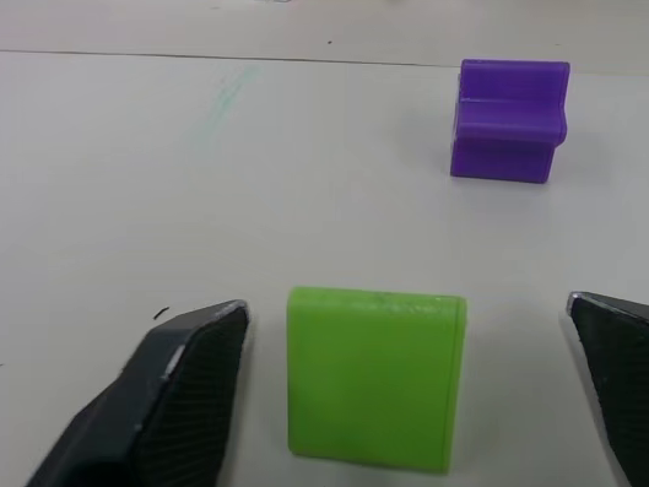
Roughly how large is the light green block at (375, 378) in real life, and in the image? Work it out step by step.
True size ≈ 2.9 cm
Opposite edges: (288, 370), (458, 386)
Apparent size = √((458 − 288)² + (386 − 370)²) = 171 px
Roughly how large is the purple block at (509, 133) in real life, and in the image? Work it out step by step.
True size ≈ 3.4 cm
Opposite edges: (506, 179), (516, 61)
Apparent size = √((516 − 506)² + (179 − 61)²) = 118 px
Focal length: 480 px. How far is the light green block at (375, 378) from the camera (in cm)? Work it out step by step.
Distance from the camera = focal length × true size ÷ apparent size = 480 × 2.9 ÷ 171 = 8.1 cm
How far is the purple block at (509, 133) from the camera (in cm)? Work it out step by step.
Distance from the camera = focal length × true size ÷ apparent size = 480 × 3.4 ÷ 118 = 13.8 cm
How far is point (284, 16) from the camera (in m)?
0.254
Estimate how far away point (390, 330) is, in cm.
7.9
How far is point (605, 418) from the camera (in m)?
0.085
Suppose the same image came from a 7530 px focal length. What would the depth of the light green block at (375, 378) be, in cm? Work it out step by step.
Distance from the camera = focal length × true size ÷ apparent size = 7530 × 2.9 ÷ 171 = 127.7 cm
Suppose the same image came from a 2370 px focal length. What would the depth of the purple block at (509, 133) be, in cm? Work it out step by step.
Distance from the camera = focal length × true size ÷ apparent size = 2370 × 3.4 ÷ 118 = 68.3 cm
